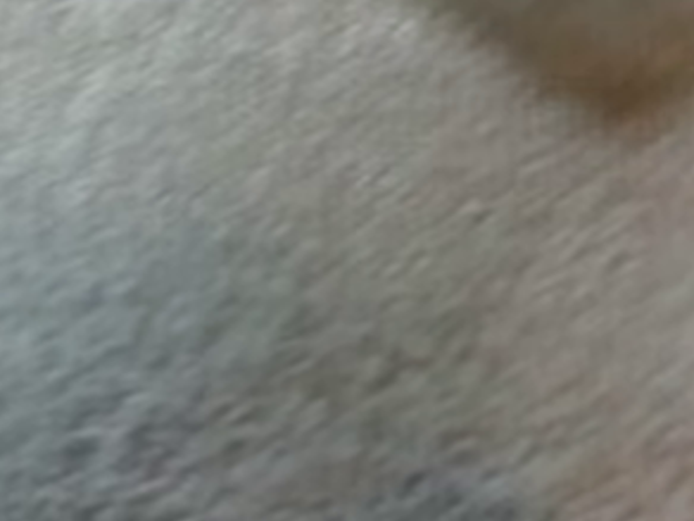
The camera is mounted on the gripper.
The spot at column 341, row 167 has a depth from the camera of 22.5 cm.
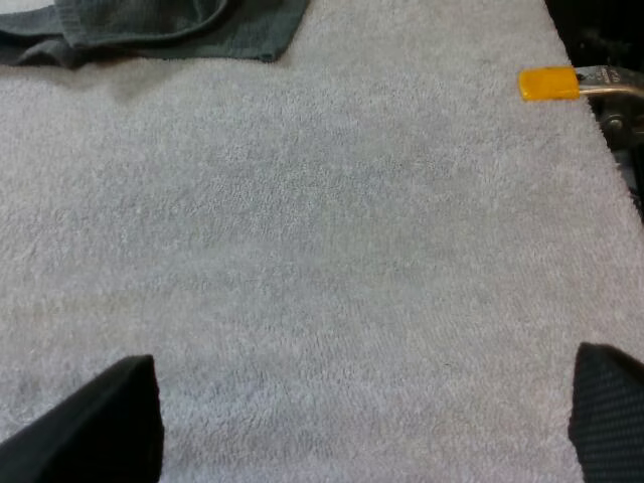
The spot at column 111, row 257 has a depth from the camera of 30.6 cm.
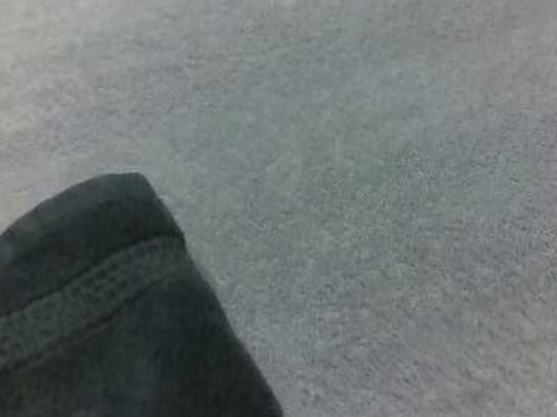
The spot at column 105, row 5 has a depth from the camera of 56.6 cm.
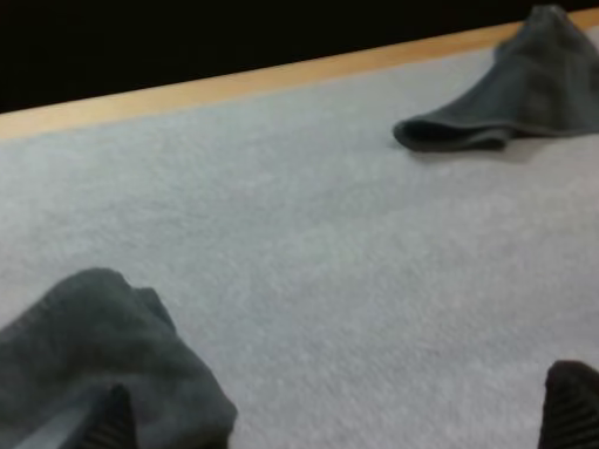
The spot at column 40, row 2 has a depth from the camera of 123.2 cm.
